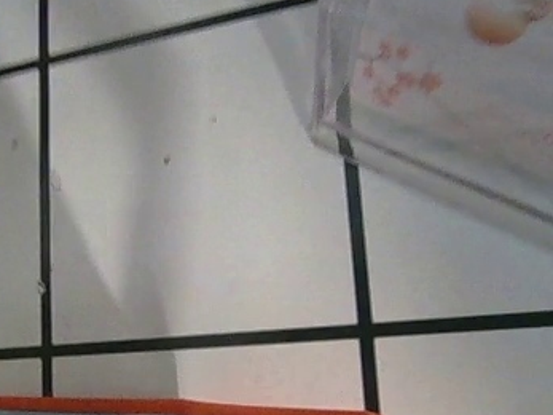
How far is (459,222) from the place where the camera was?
0.574 ft

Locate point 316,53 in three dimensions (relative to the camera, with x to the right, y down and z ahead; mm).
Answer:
(11, -45, 195)

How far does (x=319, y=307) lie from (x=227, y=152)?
5.4cm

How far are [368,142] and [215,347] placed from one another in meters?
0.072

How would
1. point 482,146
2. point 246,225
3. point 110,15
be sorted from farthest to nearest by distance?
point 110,15 > point 246,225 > point 482,146

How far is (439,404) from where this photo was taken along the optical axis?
165mm

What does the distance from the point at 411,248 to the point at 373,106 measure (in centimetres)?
4.0

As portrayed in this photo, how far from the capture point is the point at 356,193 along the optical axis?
0.183m

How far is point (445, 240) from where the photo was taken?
17.5 centimetres

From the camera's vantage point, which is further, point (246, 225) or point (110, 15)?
point (110, 15)

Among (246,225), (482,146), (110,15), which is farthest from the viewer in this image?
(110,15)

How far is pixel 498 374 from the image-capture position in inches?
6.45

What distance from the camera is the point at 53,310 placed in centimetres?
19.4

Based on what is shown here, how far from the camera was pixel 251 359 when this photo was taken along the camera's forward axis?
17.7 cm

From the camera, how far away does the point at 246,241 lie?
0.186 m

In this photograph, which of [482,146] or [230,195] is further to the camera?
[230,195]

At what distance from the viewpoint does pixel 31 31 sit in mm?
221

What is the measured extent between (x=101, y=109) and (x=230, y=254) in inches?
2.66

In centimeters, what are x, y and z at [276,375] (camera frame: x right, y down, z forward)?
(0.0, 4.7, 17.5)

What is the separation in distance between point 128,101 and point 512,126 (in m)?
0.114

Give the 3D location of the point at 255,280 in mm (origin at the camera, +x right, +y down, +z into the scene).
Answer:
(-6, 21, 182)

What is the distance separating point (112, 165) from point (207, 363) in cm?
7.1

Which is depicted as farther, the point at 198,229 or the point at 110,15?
the point at 110,15
